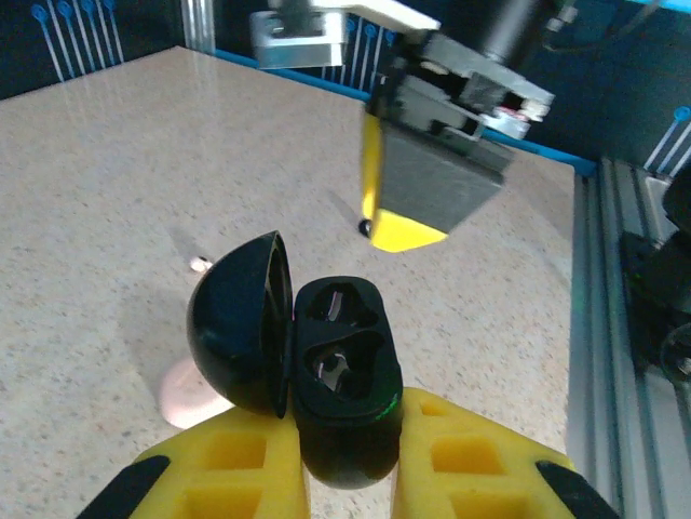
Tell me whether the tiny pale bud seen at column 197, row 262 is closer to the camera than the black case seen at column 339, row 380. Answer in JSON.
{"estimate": false}

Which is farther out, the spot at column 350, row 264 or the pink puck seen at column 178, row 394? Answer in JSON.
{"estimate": "spot at column 350, row 264"}

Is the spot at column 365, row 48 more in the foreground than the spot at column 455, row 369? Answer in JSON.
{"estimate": false}

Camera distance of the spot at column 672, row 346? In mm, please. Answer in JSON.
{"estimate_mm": 337}

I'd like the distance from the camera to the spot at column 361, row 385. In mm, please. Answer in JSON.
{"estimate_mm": 78}

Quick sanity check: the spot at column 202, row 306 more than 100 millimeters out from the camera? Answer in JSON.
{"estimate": false}

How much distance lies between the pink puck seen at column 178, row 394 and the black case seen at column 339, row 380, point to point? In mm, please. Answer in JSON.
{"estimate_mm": 206}

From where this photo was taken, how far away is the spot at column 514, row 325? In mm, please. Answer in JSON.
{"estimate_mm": 356}

